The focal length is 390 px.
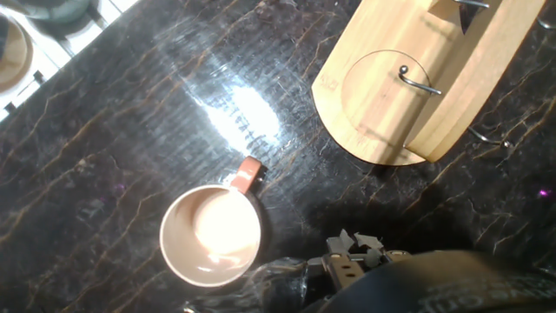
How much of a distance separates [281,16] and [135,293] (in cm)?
33.6

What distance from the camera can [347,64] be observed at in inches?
16.63

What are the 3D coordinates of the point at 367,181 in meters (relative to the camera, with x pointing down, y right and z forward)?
(0.024, 0.092, 0.430)

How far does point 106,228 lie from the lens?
0.421m

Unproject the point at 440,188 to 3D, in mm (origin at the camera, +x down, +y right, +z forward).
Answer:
(32, 172, 434)

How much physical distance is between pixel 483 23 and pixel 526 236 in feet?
1.040

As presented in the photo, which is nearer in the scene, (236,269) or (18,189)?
(236,269)

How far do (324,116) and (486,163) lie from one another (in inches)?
7.34

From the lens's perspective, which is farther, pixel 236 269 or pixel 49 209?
pixel 49 209

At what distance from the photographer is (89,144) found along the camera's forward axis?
16.54 inches

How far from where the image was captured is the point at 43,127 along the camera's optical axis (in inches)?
16.49

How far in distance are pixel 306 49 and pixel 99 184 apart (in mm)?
264

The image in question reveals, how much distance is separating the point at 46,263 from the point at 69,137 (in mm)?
136

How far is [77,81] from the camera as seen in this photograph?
0.420m

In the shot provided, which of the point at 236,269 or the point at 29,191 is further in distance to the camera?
the point at 29,191

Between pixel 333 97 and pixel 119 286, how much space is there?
30.5cm

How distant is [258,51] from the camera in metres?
0.426

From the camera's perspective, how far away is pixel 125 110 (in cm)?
42.1

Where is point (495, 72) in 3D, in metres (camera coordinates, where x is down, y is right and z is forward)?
(-0.045, 0.111, 0.207)

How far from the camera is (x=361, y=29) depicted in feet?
1.387

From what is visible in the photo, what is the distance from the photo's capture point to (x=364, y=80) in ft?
1.386
